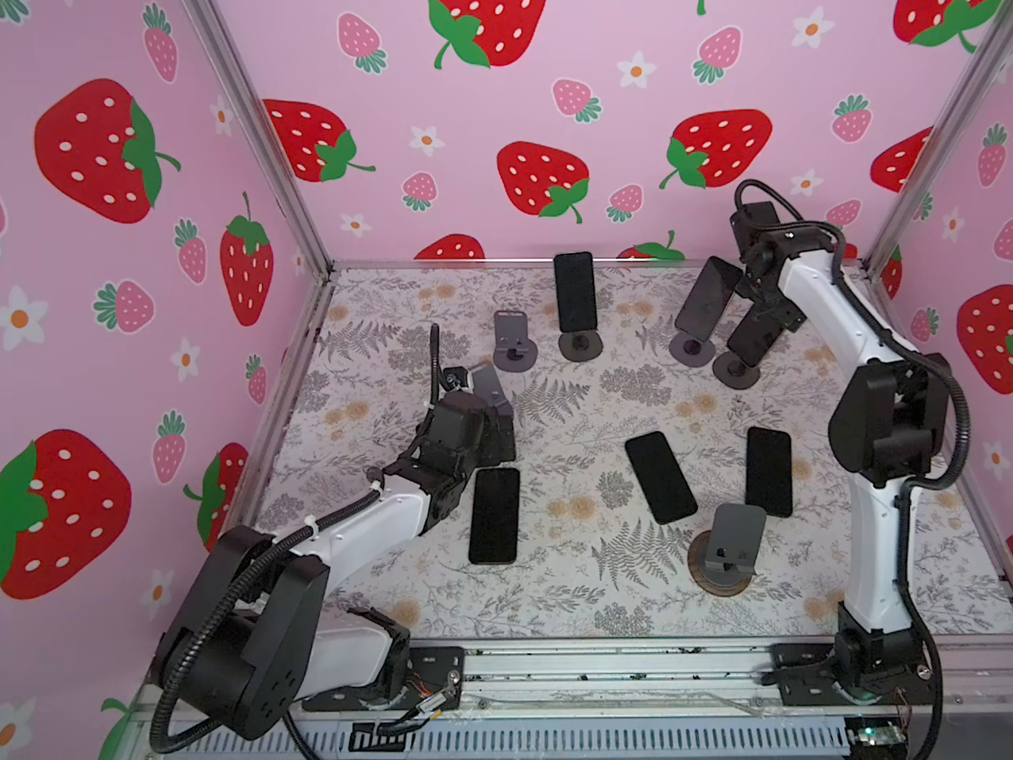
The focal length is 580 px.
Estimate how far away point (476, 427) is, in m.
0.716
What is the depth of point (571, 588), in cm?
83.0
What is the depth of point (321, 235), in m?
1.213
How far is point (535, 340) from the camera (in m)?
1.109
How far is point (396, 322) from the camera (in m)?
1.140
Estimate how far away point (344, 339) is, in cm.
111.3
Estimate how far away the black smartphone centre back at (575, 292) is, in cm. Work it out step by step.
Edge pixels: (573, 252), (577, 333)
Physical size: about 14.5 cm
Size in pixels = sqrt((577 - 573)^2 + (333 - 252)^2) = 81 px
Distance = focal length * physical size / size in pixels = 580 * 14.5 / 81 = 103.8 cm
